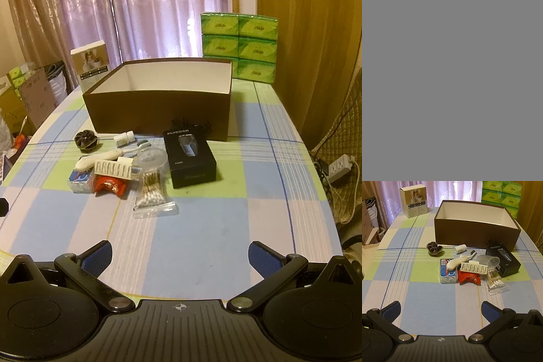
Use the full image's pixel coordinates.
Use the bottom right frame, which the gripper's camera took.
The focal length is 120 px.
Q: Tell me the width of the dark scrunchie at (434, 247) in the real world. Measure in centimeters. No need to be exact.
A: About 6 cm.
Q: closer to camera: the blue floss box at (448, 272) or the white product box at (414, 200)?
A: The blue floss box.
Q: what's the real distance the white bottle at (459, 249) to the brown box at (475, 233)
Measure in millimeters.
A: About 88 mm.
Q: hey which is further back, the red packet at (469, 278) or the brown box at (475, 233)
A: The brown box.
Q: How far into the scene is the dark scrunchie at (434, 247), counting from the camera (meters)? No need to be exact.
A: About 0.45 m.
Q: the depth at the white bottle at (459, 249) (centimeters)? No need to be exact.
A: About 47 cm.
